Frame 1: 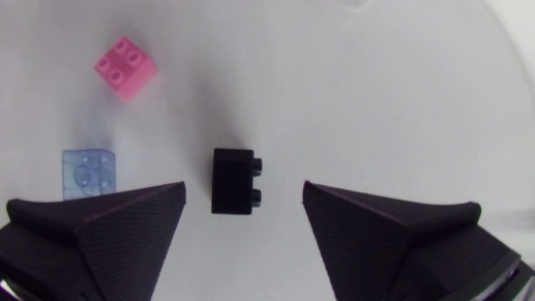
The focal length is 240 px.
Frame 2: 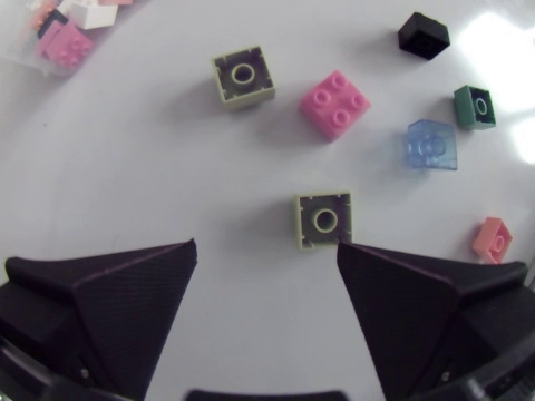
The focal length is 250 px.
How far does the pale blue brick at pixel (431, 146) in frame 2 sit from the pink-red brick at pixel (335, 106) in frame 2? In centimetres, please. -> Looks like 7.0 cm.
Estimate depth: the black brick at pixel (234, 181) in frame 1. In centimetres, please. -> Depth: 11.0 cm.
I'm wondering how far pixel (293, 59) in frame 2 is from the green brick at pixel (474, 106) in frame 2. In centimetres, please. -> Straight line: 14.6 cm.
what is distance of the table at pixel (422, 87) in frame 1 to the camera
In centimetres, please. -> 17.5 cm.
